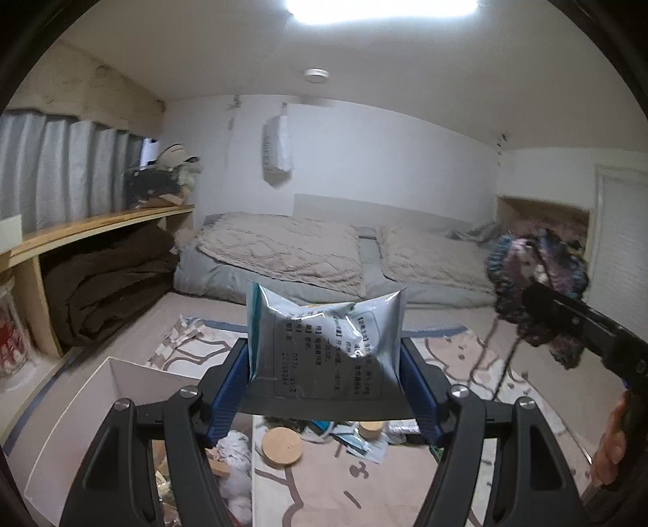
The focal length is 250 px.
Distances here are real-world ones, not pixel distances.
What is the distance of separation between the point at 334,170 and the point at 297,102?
0.440 meters

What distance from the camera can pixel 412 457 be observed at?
328 mm

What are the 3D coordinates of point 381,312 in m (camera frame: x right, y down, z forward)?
(0.029, 0.016, 0.118)

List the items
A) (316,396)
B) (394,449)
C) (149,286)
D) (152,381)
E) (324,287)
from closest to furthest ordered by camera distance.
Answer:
1. (316,396)
2. (152,381)
3. (394,449)
4. (149,286)
5. (324,287)

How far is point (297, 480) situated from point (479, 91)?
1.392 metres

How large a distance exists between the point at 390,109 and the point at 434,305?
1.088m

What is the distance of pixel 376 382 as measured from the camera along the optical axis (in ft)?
0.332

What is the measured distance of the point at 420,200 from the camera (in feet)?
4.418

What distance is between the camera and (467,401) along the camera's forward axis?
0.220 ft

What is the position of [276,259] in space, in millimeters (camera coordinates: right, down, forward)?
(-172, -74, 951)

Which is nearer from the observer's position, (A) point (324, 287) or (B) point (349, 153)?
(A) point (324, 287)

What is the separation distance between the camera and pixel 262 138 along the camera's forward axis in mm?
1135

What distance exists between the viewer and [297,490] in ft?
0.872

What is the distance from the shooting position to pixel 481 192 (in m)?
1.368

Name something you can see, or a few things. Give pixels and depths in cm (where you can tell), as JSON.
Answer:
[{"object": "foil sachet", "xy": [324, 341], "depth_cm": 10.5}, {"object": "white box", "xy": [73, 422]}]

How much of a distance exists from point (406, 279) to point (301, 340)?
3.333ft

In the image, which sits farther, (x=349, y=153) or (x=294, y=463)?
(x=349, y=153)

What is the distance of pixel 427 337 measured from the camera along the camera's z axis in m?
0.720
